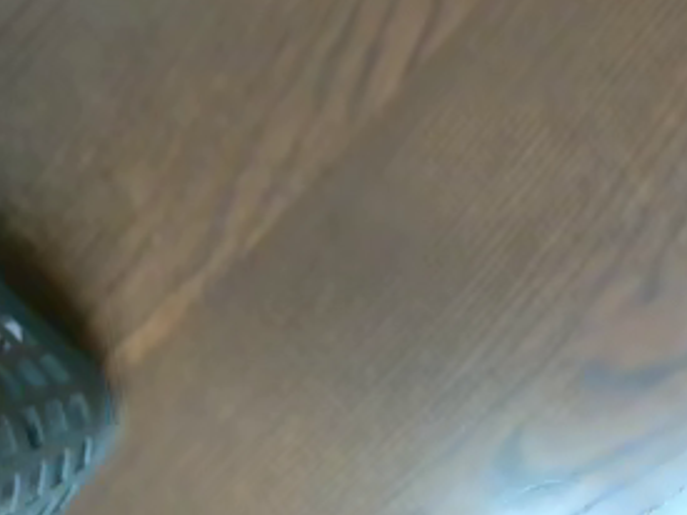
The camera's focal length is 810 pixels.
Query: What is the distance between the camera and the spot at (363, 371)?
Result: Its depth is about 47.2cm.
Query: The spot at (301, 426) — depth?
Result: Around 48.6cm.
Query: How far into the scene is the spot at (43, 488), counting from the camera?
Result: 43.8cm from the camera.
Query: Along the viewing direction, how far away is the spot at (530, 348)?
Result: Close to 44.0cm.
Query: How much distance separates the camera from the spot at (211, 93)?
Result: 49.3cm from the camera.
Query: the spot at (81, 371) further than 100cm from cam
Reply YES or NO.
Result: NO
